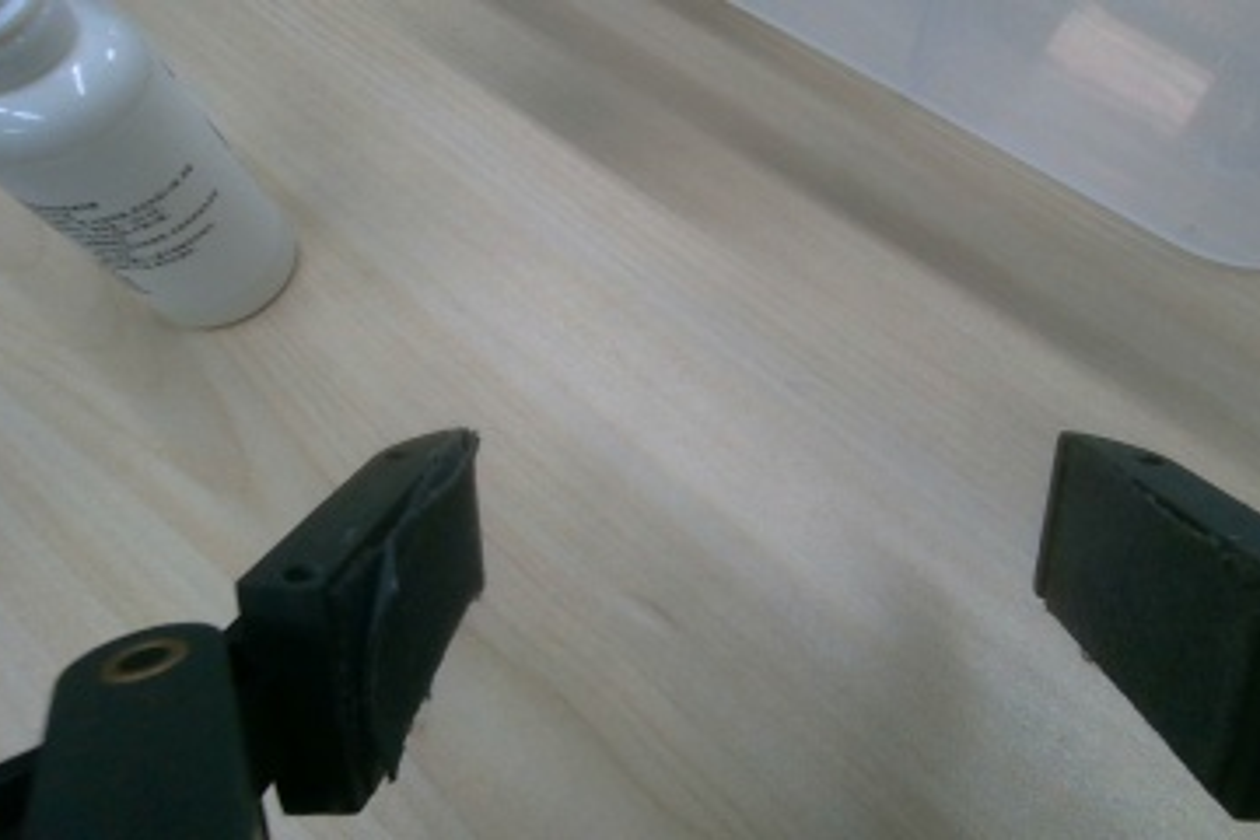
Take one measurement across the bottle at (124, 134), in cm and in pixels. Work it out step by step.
Actual size ≈ 3.1 cm
Edge pixels: (51, 227), (173, 73)
Size in pixels = √((173 − 51)² + (227 − 73)²) = 196 px
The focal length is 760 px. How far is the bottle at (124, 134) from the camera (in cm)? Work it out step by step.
Depth = focal length × actual size / size in pixels = 760 × 3.1 / 196 = 12.0 cm
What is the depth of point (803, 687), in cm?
12.1
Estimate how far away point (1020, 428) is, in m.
0.138
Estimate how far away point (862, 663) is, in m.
0.122
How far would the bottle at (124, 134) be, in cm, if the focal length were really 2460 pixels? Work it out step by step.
Depth = focal length × actual size / size in pixels = 2460 × 3.1 / 196 = 38.9 cm
